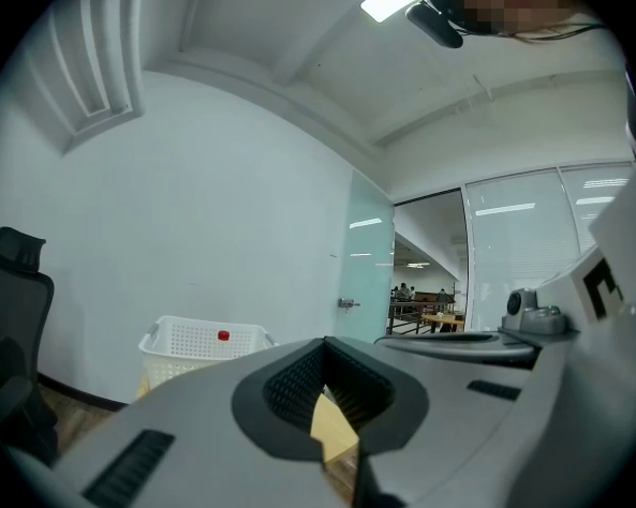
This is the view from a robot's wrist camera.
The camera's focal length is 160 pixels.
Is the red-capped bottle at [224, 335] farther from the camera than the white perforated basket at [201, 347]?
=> no
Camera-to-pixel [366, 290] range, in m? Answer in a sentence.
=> It's 1.58 m away.
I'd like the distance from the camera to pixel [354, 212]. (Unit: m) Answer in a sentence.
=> I'd estimate 1.56 m.
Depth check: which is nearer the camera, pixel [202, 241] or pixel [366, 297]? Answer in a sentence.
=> Pretty sure it's pixel [202, 241].
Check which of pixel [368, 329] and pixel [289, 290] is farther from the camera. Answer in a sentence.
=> It would be pixel [368, 329].
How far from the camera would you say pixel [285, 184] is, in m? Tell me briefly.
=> Looks like 1.23 m.
